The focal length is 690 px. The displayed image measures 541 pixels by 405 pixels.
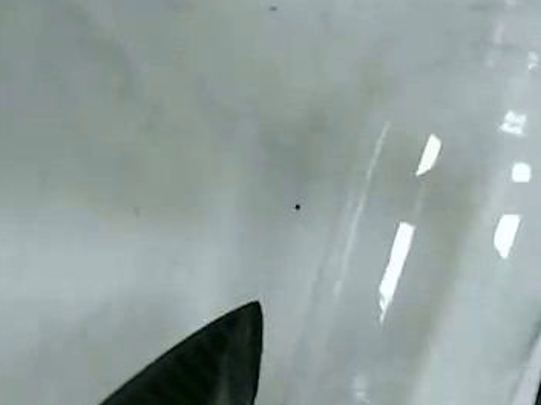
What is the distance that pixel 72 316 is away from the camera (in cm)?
15.6

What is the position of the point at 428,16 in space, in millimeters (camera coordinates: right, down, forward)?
(31, -36, 136)

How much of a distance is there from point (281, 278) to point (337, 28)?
0.054 meters

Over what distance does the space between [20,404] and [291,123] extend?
91 millimetres

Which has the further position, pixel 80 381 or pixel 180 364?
pixel 80 381

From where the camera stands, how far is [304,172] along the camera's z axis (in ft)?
0.478

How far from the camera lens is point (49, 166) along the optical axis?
14.5 centimetres

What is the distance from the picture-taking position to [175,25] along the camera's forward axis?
137mm

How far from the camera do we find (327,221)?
5.86 inches

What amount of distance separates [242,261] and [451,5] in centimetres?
6.8

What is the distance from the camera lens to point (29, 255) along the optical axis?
15.1cm

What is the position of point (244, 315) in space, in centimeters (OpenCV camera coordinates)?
(-0.5, 2.2, 13.2)

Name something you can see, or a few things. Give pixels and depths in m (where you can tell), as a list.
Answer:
- clear uncapped bottle [439, 350]
- tabletop [49, 72]: 0.140 m

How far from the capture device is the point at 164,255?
0.151m

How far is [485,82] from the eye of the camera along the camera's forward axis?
0.457 ft

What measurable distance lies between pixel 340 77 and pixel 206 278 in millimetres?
52
